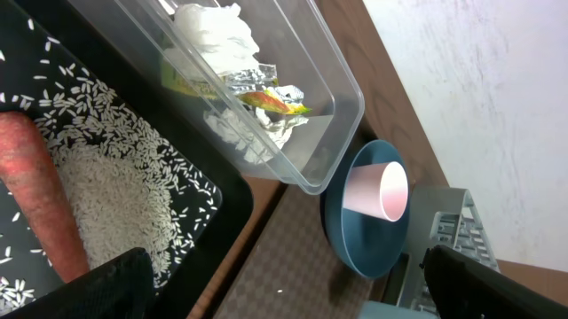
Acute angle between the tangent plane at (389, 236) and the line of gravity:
44 deg
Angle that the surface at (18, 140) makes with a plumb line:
83 deg
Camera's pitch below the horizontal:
46 deg
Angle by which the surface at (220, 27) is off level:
13 deg
